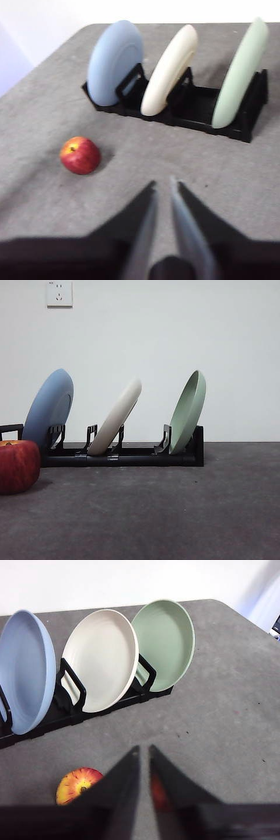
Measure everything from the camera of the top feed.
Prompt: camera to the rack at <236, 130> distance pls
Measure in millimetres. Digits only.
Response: 495

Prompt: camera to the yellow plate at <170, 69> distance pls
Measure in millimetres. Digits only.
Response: 475

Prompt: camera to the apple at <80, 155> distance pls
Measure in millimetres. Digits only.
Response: 520

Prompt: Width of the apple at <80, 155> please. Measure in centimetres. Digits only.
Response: 7.7

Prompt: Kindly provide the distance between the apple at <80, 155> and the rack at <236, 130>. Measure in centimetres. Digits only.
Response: 29.4

